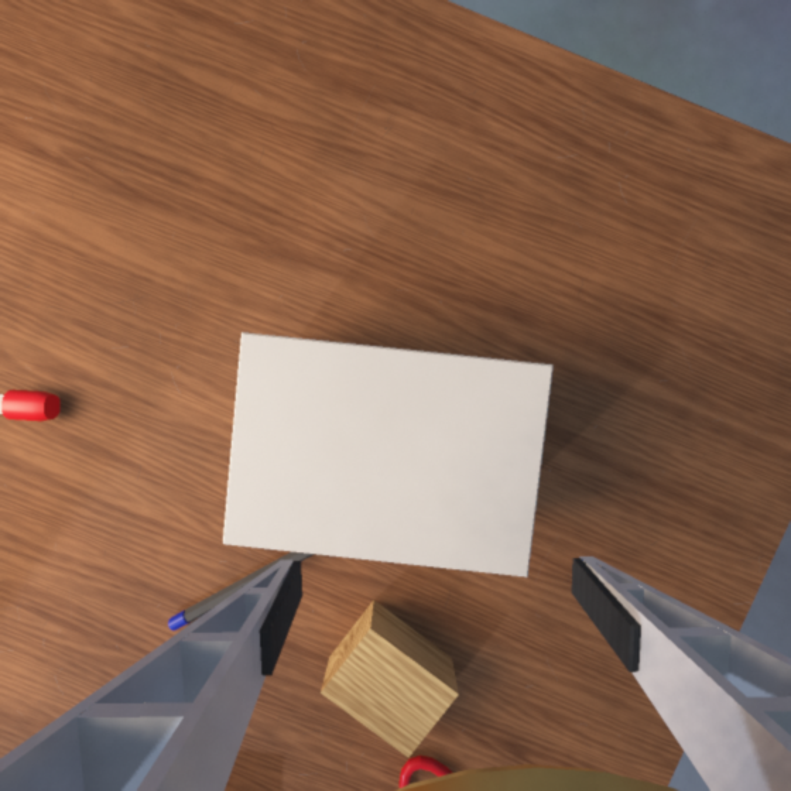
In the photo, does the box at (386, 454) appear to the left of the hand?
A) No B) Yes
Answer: B)
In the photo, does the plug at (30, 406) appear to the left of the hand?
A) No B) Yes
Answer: B)
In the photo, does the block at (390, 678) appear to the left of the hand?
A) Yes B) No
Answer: A)
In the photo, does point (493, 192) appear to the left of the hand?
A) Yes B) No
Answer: B)
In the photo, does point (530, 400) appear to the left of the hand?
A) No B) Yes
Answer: A)
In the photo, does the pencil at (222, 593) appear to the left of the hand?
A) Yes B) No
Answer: A)
